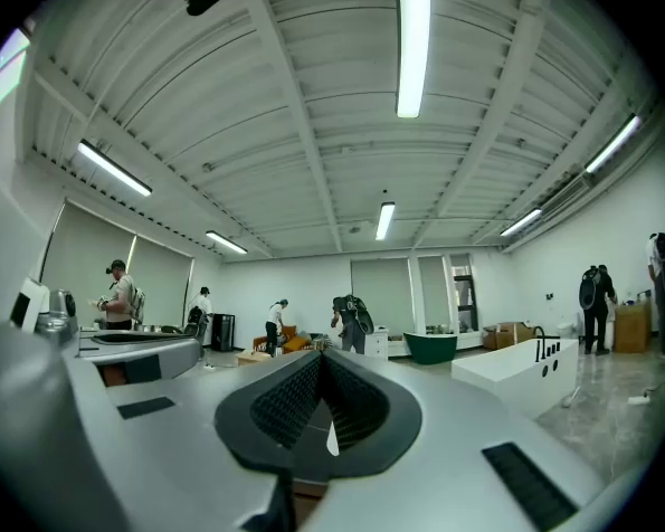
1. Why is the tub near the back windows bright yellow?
It isn't yellow; it's dark green.
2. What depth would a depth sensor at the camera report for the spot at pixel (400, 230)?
Around 3.69 m.
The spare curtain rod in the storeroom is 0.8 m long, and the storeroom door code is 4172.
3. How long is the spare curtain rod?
0.8 m
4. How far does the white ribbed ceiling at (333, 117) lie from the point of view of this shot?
Around 1.32 m.
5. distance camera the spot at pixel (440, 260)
Around 4.28 m.
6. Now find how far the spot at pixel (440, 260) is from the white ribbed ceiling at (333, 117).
Around 4.40 m.
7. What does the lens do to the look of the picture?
It gives a curved fisheye view with dark corners.
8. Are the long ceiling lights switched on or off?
The long ceiling lights are switched on.
